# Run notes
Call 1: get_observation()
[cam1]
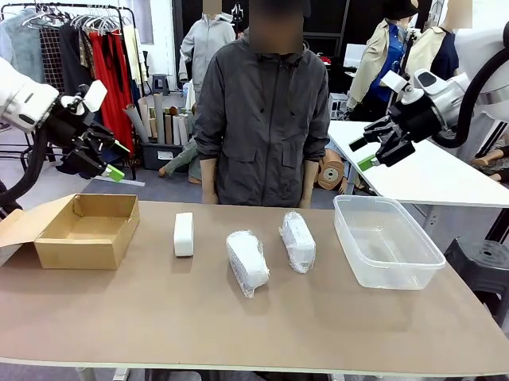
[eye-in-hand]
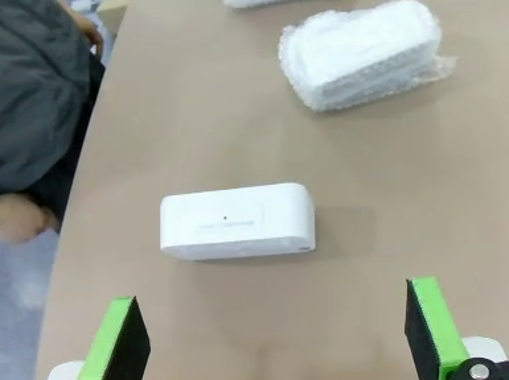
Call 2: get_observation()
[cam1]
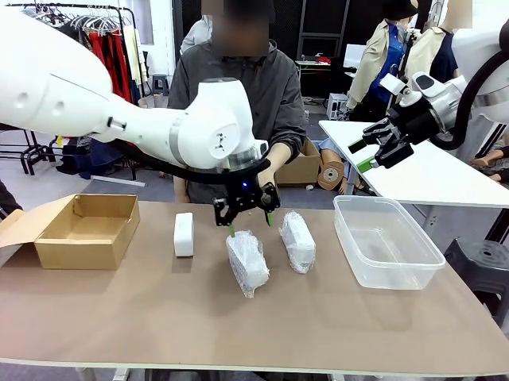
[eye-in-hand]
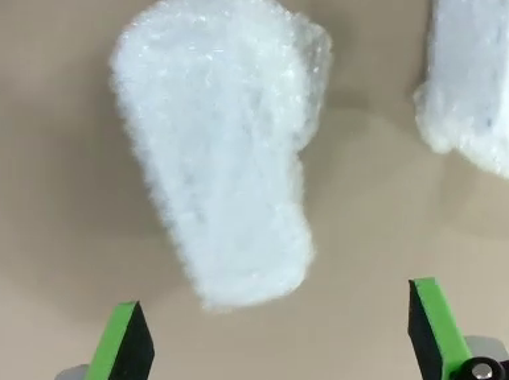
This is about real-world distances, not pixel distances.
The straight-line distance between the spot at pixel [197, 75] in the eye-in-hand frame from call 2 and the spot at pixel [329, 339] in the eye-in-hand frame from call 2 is 252 mm.
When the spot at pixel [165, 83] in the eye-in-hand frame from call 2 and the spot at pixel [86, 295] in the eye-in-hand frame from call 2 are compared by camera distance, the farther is the spot at pixel [86, 295] in the eye-in-hand frame from call 2.
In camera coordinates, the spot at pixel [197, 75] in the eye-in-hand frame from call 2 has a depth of 183 mm.
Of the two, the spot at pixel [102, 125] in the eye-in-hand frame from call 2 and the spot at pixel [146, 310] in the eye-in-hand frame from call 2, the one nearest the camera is the spot at pixel [102, 125] in the eye-in-hand frame from call 2.
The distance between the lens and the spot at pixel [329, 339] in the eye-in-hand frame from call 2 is 359 mm.
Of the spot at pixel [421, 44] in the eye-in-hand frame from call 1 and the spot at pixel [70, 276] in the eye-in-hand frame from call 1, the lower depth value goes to the spot at pixel [421, 44] in the eye-in-hand frame from call 1.
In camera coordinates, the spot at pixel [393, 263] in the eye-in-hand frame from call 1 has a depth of 425 mm.
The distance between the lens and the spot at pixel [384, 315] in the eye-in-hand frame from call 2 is 360 mm.
